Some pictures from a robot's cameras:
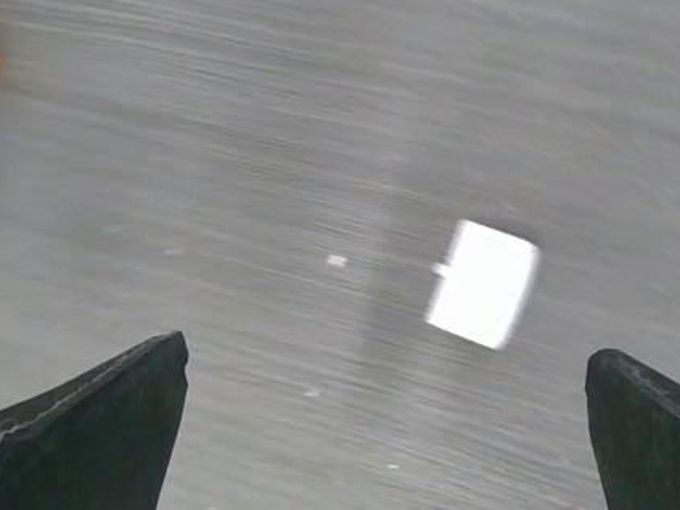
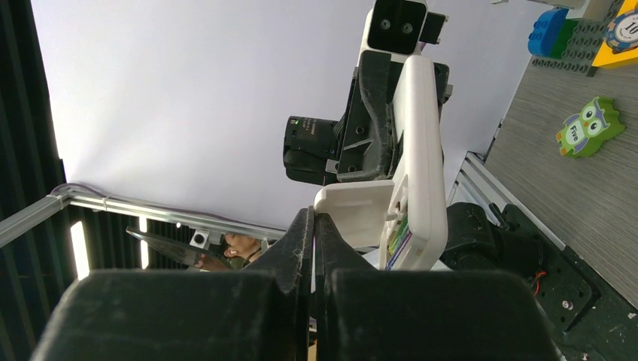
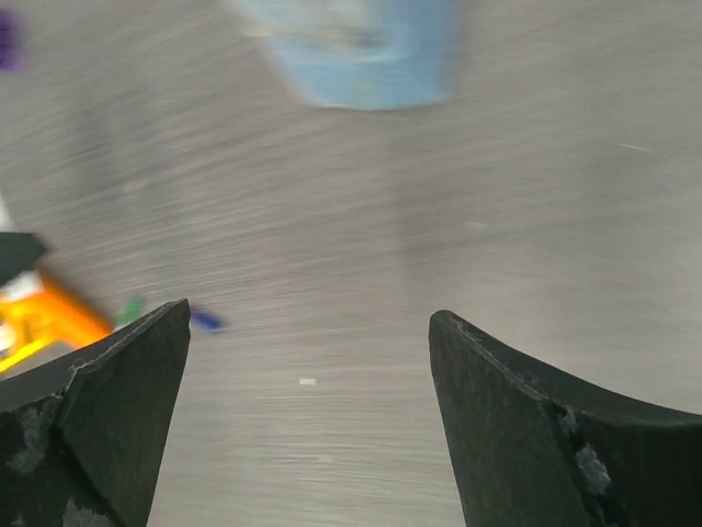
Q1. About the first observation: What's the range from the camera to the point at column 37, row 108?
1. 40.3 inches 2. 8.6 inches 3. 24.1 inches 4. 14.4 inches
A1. 4. 14.4 inches

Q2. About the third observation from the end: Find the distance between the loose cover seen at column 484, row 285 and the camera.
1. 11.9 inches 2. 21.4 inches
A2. 1. 11.9 inches

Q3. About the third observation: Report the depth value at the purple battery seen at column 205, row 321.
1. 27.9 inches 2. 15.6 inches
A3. 2. 15.6 inches

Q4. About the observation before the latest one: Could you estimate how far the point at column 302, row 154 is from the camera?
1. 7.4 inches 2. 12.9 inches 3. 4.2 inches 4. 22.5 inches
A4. 2. 12.9 inches

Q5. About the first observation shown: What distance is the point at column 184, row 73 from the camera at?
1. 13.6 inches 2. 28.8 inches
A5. 1. 13.6 inches

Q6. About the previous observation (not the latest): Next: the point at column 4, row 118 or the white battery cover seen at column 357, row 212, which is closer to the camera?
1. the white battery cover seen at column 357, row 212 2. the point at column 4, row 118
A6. 1. the white battery cover seen at column 357, row 212

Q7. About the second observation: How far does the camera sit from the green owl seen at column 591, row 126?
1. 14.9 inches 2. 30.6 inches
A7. 1. 14.9 inches

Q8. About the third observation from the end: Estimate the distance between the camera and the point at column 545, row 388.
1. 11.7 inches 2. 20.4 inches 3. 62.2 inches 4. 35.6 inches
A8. 1. 11.7 inches

